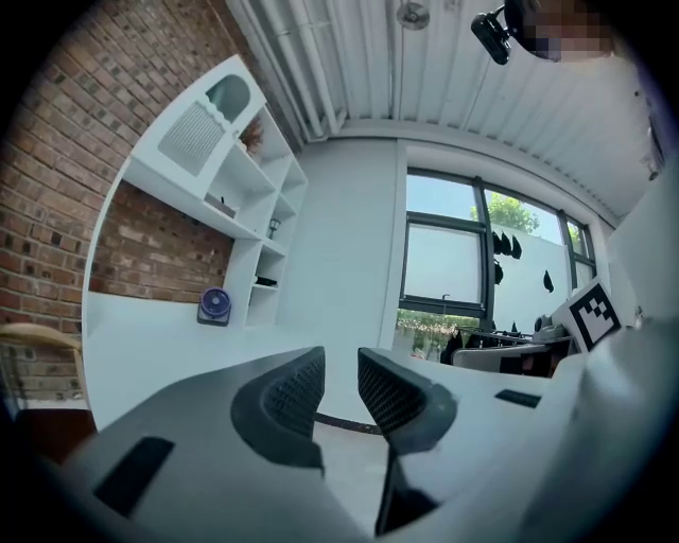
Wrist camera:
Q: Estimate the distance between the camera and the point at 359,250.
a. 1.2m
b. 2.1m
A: a
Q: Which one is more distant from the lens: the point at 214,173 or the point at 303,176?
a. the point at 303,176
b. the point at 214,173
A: a
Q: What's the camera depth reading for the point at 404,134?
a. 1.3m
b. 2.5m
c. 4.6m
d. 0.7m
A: a
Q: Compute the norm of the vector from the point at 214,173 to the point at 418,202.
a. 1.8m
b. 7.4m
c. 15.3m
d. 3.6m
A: a
